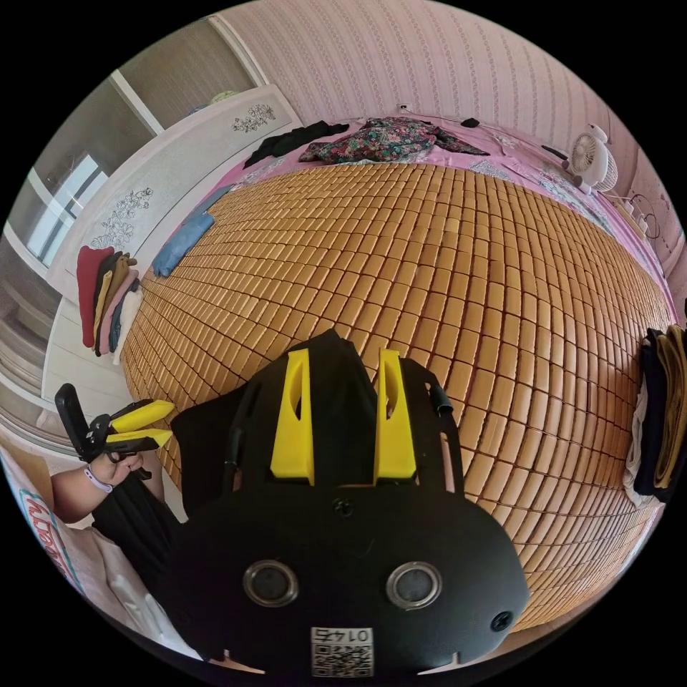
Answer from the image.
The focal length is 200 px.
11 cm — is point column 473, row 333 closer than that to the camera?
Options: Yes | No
No
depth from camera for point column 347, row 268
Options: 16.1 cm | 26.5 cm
26.5 cm
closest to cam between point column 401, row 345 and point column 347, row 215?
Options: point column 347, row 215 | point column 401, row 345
point column 401, row 345
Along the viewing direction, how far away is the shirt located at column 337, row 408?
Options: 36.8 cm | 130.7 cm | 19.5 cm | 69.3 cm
19.5 cm
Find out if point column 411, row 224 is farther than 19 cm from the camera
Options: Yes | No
Yes
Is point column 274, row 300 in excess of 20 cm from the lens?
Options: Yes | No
Yes
